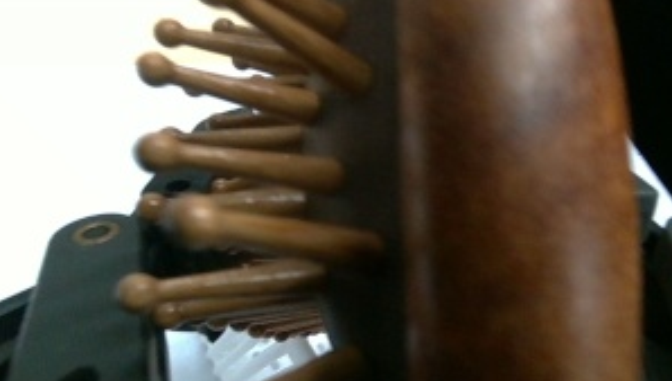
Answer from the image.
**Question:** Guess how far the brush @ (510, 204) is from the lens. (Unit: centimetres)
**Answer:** 4.6 cm.

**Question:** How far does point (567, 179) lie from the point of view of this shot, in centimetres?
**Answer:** 4.6 cm.

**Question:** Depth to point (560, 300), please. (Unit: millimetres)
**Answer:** 46 mm.

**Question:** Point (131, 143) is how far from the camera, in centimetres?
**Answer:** 23.2 cm.

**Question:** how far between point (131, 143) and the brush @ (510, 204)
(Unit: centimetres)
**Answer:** 21.8 cm.

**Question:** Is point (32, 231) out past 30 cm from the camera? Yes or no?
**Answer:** No.

